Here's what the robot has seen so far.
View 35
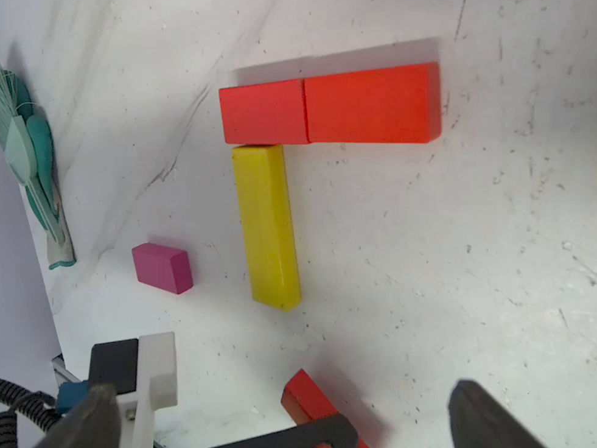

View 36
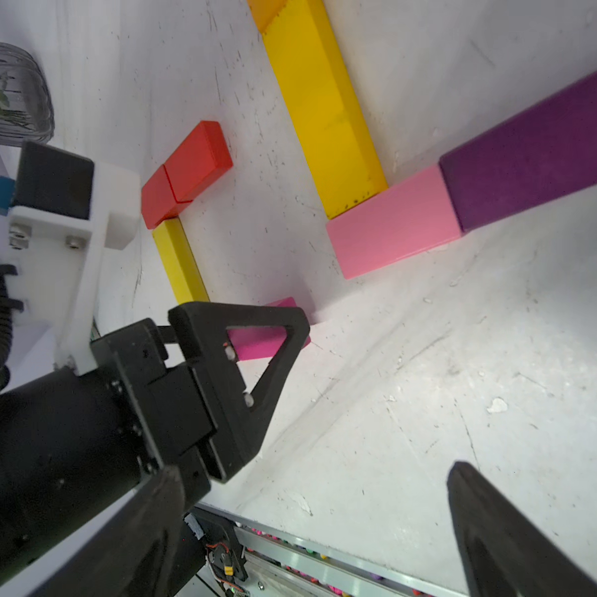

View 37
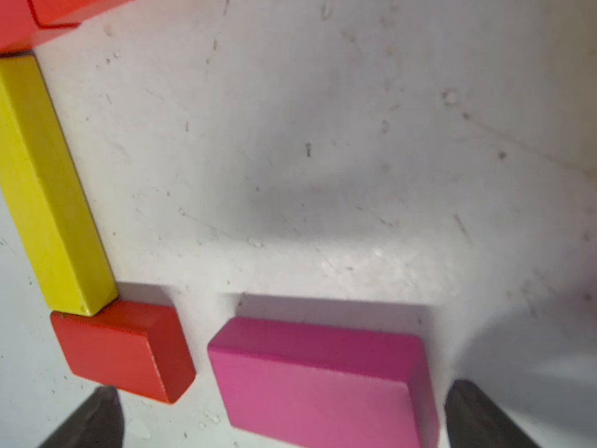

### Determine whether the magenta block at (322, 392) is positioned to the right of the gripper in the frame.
yes

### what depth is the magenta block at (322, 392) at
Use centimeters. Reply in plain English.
In camera coordinates, the magenta block at (322, 392) has a depth of 10.6 cm.

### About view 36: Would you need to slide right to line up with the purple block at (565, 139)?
yes

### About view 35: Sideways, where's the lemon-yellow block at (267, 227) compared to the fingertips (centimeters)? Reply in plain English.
The lateral shift required before the jaws line up with the lemon-yellow block at (267, 227) is 0.9 cm to the left.

